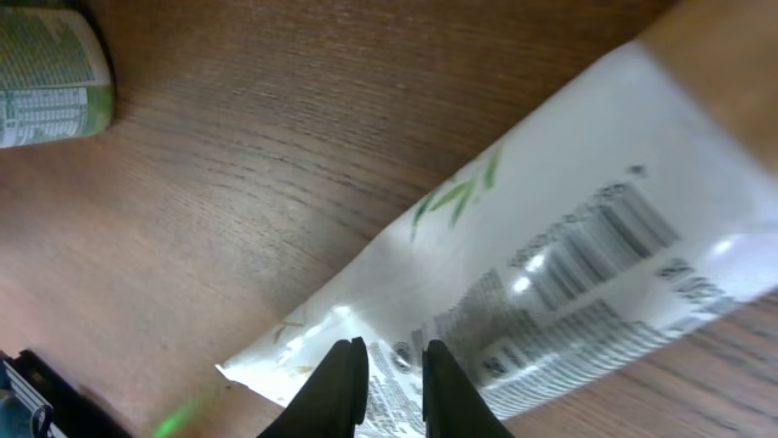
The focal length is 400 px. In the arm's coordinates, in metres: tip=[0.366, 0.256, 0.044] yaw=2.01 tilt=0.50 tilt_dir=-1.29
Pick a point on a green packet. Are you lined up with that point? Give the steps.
Green packet: at (57, 96)
Going straight down, the gripper lands at: (432, 303)
Gap right in the image ≈ -0.183 m
Gap up in the image ≈ 0.055 m
Image right, in the arm's axes = (cos(yaw), sin(yaw)) = (cos(2.01), sin(2.01)) = (-0.425, 0.905)
Image up, in the arm's axes = (-sin(yaw), cos(yaw)) = (-0.905, -0.425)
Move = gap right · image right + gap up · image up = -0.183 · (-0.425, 0.905) + 0.055 · (-0.905, -0.425) = (0.028, -0.189) m
New position = tip + move = (0.366, 0.256) + (0.028, -0.189) = (0.394, 0.067) m
Length of the move = √(0.028² + (-0.189)²) = 0.191 m
Lined up (within 0.02 m)? 0.191 ≥ 0.02, so no
